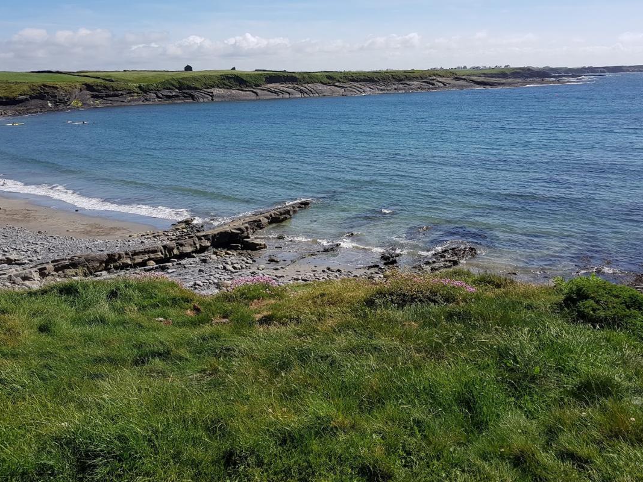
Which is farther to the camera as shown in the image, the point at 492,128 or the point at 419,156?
the point at 492,128

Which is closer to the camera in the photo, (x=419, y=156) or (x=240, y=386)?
(x=240, y=386)

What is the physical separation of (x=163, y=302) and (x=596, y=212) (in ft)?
84.8

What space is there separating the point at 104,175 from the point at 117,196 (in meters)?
9.44

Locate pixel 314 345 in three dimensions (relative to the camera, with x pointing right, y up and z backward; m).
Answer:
(-0.13, -1.97, -9.49)

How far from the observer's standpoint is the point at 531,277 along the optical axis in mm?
20830

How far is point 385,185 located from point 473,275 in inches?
870

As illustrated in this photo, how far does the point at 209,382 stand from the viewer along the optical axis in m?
8.32

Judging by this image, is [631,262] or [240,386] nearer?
[240,386]

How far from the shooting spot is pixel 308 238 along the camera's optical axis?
2776cm

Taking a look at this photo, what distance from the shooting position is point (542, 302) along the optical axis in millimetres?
12567

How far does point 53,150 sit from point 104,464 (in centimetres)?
6679

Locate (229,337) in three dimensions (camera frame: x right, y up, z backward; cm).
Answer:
(-197, -205, -1074)

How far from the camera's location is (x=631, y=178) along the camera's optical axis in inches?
1471

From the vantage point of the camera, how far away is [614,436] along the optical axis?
6424 mm

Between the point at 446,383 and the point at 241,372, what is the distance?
3.39 m

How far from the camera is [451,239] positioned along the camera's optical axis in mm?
26175

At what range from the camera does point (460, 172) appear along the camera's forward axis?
42507mm

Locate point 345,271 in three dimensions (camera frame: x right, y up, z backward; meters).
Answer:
(1.05, -1.33, -22.13)

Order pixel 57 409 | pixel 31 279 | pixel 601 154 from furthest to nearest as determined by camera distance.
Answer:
pixel 601 154
pixel 31 279
pixel 57 409

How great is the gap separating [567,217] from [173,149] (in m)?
47.7

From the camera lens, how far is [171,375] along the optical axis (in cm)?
861

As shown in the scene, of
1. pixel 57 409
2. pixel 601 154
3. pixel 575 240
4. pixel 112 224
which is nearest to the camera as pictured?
pixel 57 409
